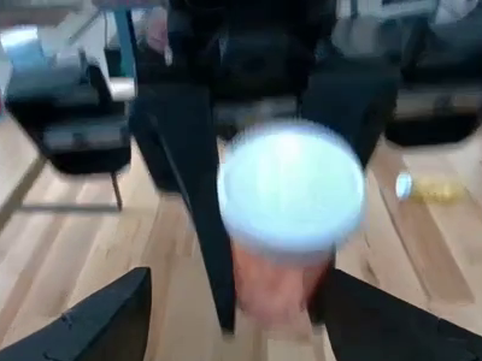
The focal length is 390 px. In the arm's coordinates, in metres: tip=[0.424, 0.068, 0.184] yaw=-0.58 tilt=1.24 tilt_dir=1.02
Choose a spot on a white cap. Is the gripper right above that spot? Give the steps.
White cap: at (291, 178)
Spot straight below the gripper: (244, 287)
Gap right in the picture ≈ 0.009 m
Gap up in the picture ≈ -0.011 m (measured in the arm's xy plane; from this camera angle, the point appears above the landing spot)
Picture right, in the arm's axes = (cos(yaw), sin(yaw)) = (cos(-0.58), sin(-0.58)) = (0.836, -0.548)
Picture up, in the arm's axes = (-sin(yaw), cos(yaw)) = (0.548, 0.836)
Move = gap right · picture right + gap up · picture up = 0.009 · (0.836, -0.548) + (-0.011) · (0.548, 0.836) = (0.001, -0.014) m
Goal = tip + move = (0.424, 0.068) + (0.001, -0.014) = (0.425, 0.054) m
Length of the move = √(0.001² + (-0.014)²) = 0.014 m
Lined up (within 0.02 m)? 0.014 < 0.02, so yes
